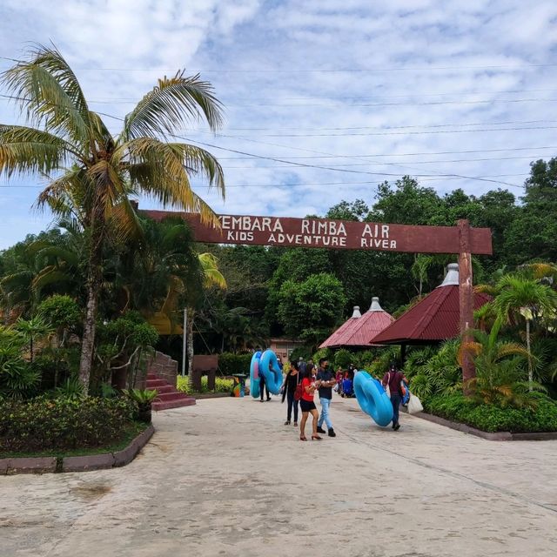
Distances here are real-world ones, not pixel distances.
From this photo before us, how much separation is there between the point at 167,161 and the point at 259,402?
44.8 ft

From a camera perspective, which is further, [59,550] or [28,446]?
[28,446]

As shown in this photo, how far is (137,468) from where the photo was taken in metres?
8.62

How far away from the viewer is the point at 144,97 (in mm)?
11758

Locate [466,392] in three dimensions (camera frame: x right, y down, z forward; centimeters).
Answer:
(483, 291, 1502)

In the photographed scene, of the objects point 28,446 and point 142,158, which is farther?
point 142,158

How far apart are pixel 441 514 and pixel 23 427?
609 centimetres

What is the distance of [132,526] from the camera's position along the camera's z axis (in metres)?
5.50

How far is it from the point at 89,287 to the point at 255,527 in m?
7.54

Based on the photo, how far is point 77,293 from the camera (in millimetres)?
13562

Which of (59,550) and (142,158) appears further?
(142,158)

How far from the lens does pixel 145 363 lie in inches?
616

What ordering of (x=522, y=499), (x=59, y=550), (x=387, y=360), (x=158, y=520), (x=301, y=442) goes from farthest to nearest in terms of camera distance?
(x=387, y=360) → (x=301, y=442) → (x=522, y=499) → (x=158, y=520) → (x=59, y=550)

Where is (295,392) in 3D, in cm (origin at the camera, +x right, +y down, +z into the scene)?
(39, 266, 1362)

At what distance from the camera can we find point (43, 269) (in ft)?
43.2

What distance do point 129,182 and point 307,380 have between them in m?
5.69

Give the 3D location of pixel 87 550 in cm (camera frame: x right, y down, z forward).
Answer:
(-157, 224, 482)

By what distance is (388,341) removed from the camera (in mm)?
20609

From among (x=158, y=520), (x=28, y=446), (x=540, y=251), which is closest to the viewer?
(x=158, y=520)

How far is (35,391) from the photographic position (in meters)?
11.4

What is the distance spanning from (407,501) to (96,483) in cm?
394

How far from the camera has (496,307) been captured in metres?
15.2

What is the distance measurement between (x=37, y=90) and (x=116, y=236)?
364 cm
